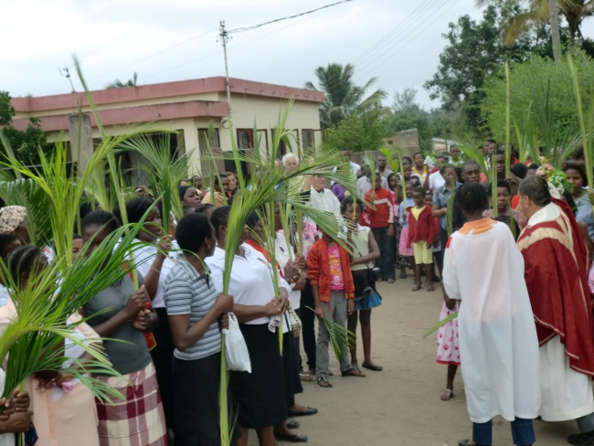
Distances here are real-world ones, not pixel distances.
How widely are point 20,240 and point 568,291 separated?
3.60m

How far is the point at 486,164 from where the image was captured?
20.4ft

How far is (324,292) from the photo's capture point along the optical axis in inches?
254

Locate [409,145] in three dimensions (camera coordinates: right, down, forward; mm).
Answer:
(3759, -2572, 23891)

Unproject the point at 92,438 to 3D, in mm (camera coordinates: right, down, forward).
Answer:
(-1012, 1067, 3555)

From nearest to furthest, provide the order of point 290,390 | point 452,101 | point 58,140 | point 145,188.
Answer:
point 58,140 → point 290,390 → point 145,188 → point 452,101

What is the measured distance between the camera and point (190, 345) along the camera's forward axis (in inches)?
156

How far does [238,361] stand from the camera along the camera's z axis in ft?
13.6

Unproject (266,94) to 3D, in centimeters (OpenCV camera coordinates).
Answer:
(-96, -403, 2252)

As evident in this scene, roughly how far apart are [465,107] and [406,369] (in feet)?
76.0

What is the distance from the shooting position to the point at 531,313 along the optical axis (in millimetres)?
4766

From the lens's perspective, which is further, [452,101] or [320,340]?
[452,101]

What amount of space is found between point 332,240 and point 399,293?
430cm

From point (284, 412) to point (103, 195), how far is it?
1928mm

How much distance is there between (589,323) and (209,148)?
10.3 ft

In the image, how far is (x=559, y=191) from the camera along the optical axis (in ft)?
17.3

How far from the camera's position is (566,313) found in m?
4.89

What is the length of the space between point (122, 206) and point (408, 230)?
737 centimetres

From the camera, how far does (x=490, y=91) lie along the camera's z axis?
17.0m

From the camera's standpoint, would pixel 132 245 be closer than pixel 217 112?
Yes

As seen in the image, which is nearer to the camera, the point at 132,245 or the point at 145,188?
the point at 132,245

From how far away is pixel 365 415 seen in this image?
5.84m

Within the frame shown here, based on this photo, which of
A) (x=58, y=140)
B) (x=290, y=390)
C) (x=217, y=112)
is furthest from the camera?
(x=217, y=112)
